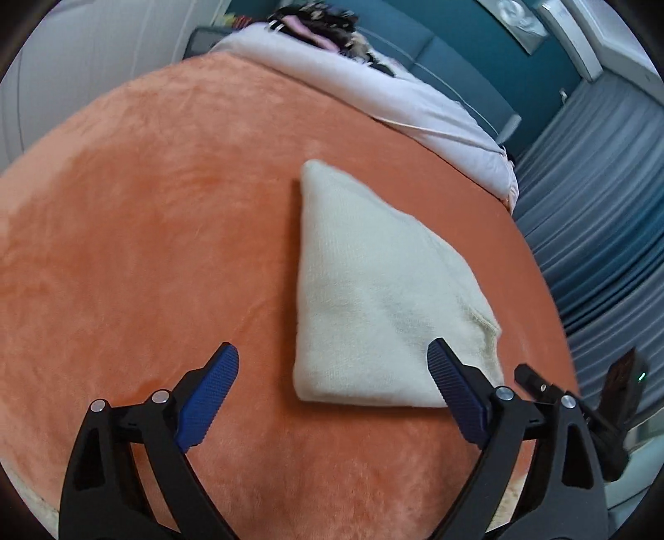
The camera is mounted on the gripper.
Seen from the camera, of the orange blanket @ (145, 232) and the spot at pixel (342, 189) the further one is the spot at pixel (342, 189).
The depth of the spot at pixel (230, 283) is 22 cm.
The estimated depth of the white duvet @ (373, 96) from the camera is 71 cm.
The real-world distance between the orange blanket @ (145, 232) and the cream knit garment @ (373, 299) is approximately 22 cm.
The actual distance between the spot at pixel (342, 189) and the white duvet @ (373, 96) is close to 66 cm.
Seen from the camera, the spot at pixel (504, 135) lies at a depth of 146 cm.
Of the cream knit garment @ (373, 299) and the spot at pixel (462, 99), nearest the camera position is the cream knit garment @ (373, 299).
